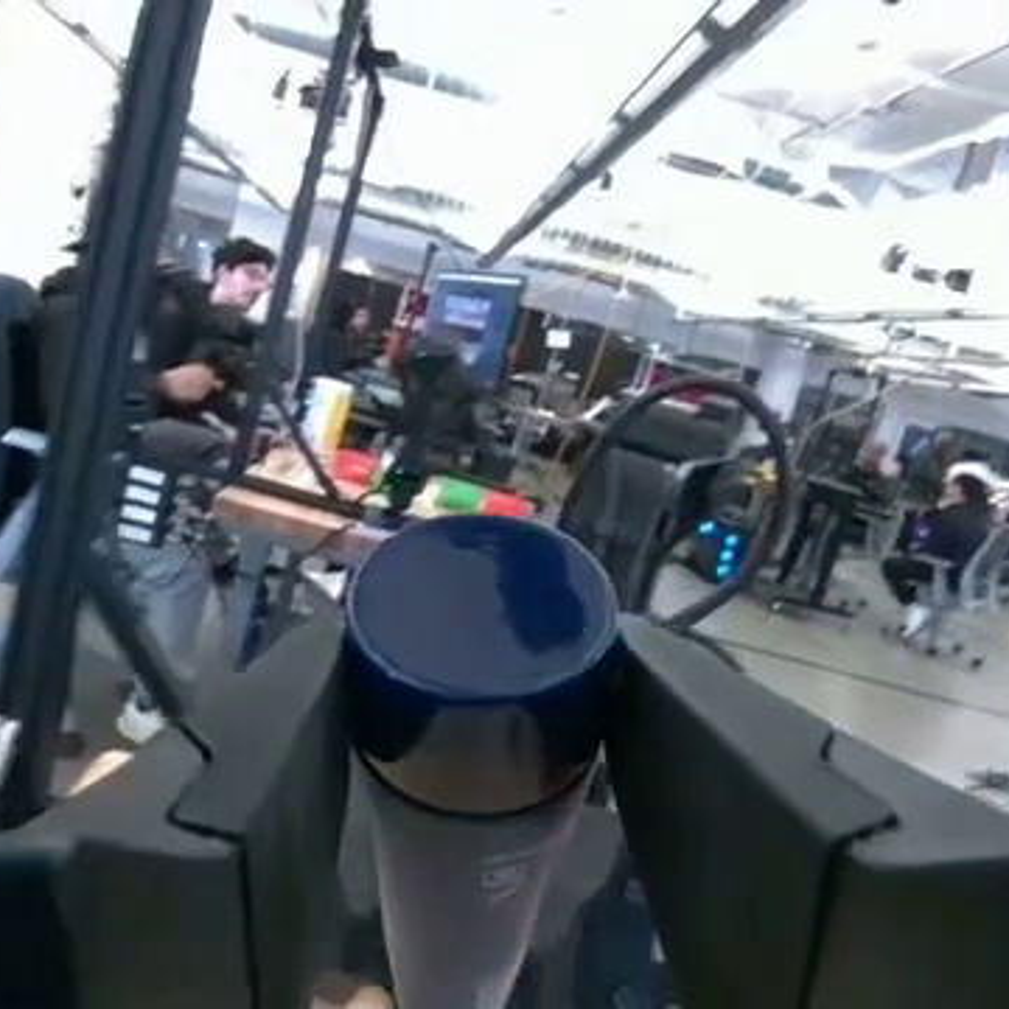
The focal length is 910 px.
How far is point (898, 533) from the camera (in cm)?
535.4
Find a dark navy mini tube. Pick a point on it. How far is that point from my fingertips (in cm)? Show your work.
Where the fingertips would meet: pixel (487, 654), depth ≈ 10.9 cm
Dark navy mini tube: pixel (480, 646), depth ≈ 9.1 cm
Forward = object depth − fingertip depth = 9.1 − 10.9 = -1.8 cm
Right of the fingertips ≈ -0.2 cm
Down from the fingertips ≈ -0.4 cm
Total distance = √(forward² + right² + down²) = √((-1.8)² + (-0.2)² + (-0.4)²) = 1.9 cm
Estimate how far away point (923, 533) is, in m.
5.267
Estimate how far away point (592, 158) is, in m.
4.600
